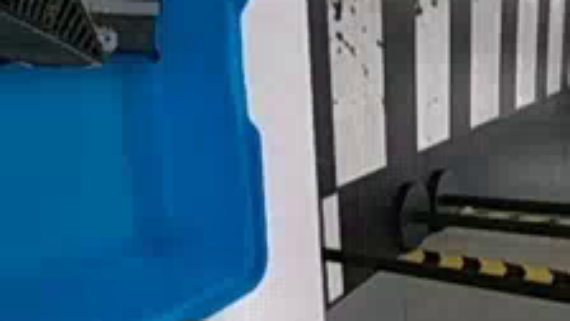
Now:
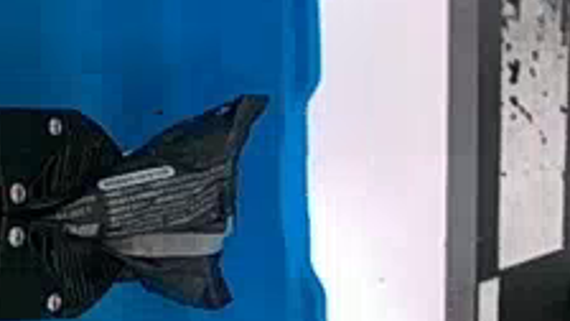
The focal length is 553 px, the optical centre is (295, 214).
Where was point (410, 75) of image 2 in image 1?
[283, 1]
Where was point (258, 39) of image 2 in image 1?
out of view
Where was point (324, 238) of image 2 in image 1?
hidden
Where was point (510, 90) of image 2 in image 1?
[335, 26]
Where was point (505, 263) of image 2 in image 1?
[341, 180]
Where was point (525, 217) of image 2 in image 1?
[355, 140]
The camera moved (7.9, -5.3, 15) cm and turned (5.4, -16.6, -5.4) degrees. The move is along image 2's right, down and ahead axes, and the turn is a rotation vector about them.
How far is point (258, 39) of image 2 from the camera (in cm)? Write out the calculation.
Same point in image 1: out of view, so can't triangulate
Depth: about 22.9 cm
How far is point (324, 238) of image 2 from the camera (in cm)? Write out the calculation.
Same point in image 1: hidden, so can't triangulate
Depth: about 33.3 cm
